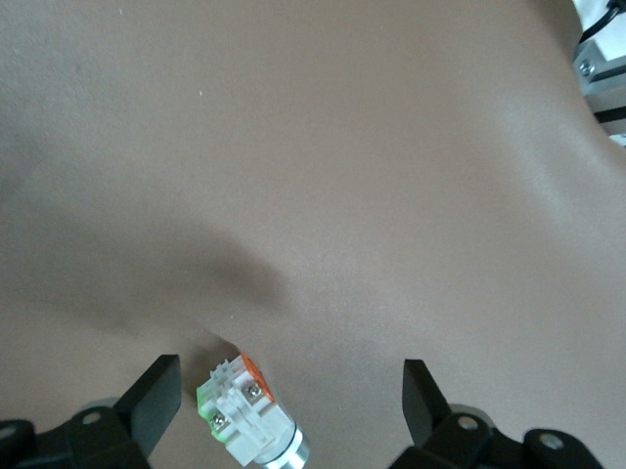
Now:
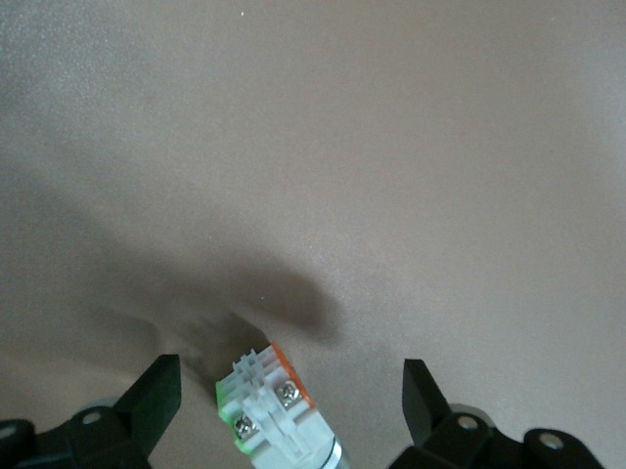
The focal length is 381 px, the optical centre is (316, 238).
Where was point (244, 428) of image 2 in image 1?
[218, 421]
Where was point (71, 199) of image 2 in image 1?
[70, 248]
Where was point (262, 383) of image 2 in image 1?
[232, 385]
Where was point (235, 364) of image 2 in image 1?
[212, 372]
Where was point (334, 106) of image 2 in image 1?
[281, 156]
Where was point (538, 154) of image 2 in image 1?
[461, 180]
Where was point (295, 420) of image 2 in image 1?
[260, 413]
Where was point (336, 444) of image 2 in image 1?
[298, 431]
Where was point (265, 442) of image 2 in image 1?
[236, 431]
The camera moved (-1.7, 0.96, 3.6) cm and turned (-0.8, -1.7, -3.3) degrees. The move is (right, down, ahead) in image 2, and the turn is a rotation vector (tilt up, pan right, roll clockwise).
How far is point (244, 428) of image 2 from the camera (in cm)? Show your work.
In image 1: (218, 421)
Lens distortion: small
With the camera's turn undone = (218, 421) rotated by (0.8, 1.7, 3.3) degrees = (221, 408)
Parallax in x = 221 - 244 = -23 px
Pixels from centre = 221 - 316 = -95 px
Depth = (focal length · move right - pixels from centre · move ahead) / parallax = (381 · (-1.7) - (-95) · 3.6) / (-23) = (-647.7 - (-342)) / (-23) = -305.7 / (-23) = 13.3 cm
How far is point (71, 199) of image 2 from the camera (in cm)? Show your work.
In image 1: (70, 248)
Lens distortion: small
With the camera's turn undone = (70, 248) rotated by (0.8, 1.7, 3.3) degrees = (86, 229)
Parallax in y = 229 - 199 = 30 px
Pixels from centre = 229 - 238 = -9 px
Depth = (focal length · move down - pixels from centre · move ahead) / parallax = (381 · 0.96 - (-9) · 3.6) / 30 = (365.76 - (-32.4)) / 30 = 398.16 / 30 = 13.3 cm
